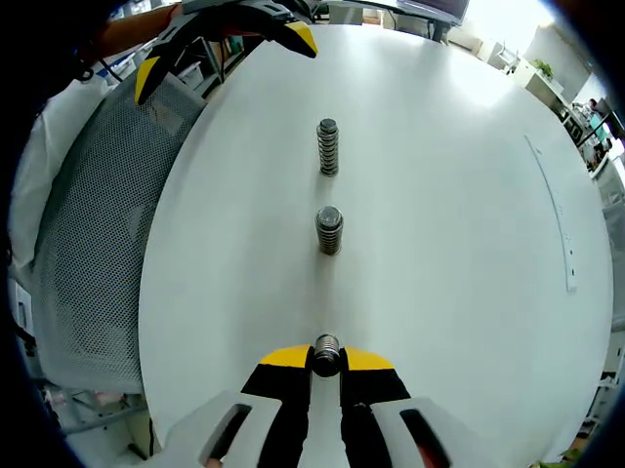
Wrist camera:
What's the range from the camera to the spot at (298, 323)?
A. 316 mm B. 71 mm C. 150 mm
C
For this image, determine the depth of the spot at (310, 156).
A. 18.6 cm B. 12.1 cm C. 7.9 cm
A
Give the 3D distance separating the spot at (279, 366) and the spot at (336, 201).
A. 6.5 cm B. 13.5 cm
B
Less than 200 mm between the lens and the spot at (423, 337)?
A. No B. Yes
B
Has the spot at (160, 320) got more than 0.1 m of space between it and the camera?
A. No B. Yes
B
